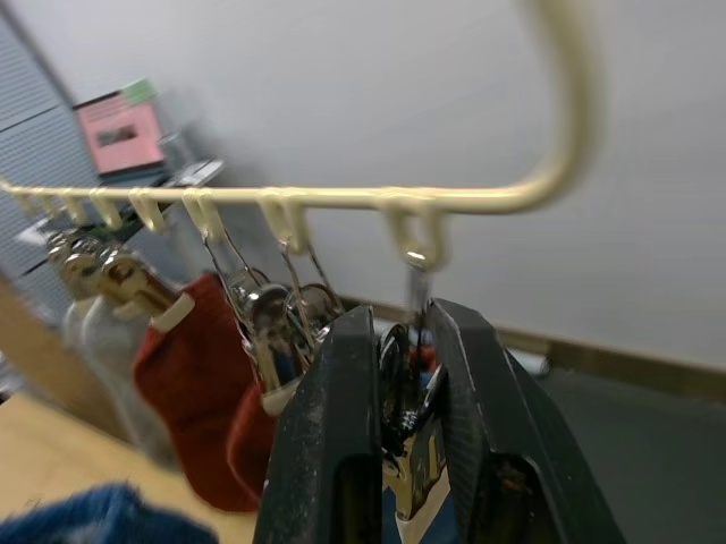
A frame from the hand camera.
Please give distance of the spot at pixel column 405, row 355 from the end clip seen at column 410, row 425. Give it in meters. 0.015
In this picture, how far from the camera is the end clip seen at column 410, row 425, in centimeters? 8.6
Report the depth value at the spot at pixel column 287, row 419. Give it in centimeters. 6.8
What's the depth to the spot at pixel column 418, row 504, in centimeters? 9.6
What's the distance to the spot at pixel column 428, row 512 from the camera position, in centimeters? 9.8
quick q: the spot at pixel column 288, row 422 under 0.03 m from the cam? no
